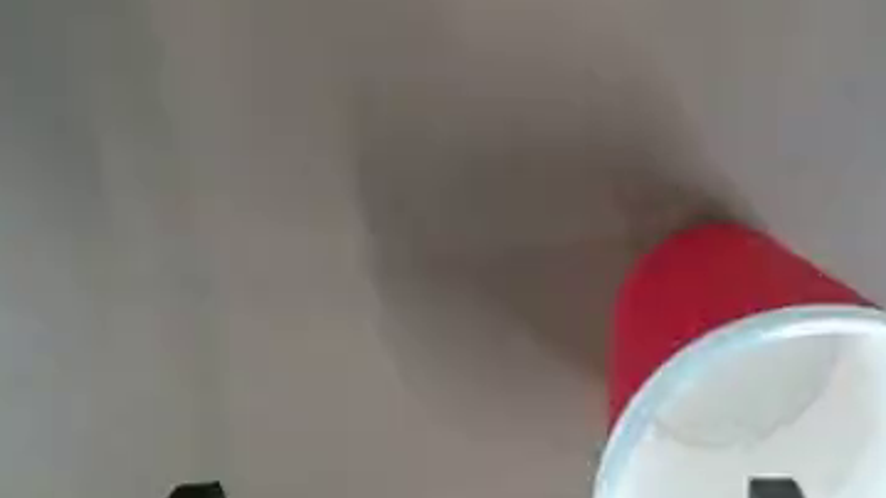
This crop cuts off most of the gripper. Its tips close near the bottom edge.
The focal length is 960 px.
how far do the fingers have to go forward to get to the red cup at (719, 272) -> 1.1 in
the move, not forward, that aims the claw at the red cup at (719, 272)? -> Right: 1.6 in and up: 1.2 in
